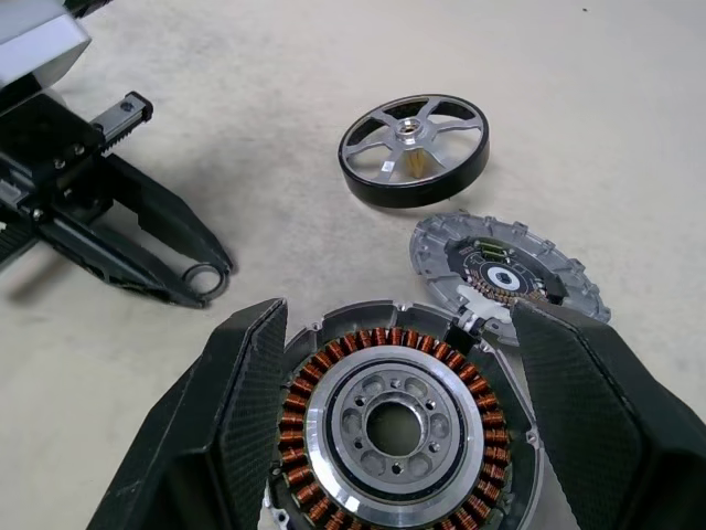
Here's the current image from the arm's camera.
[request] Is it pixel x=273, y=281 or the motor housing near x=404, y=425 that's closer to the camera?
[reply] The motor housing near x=404, y=425, I think.
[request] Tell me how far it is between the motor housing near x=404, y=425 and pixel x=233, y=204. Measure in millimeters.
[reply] I get 139 millimeters.
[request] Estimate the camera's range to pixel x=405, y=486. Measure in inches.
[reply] About 4.9 inches.
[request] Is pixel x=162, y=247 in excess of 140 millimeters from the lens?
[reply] yep
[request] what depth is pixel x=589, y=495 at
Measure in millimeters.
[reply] Around 70 millimeters.
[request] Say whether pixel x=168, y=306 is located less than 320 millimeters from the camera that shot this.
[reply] yep
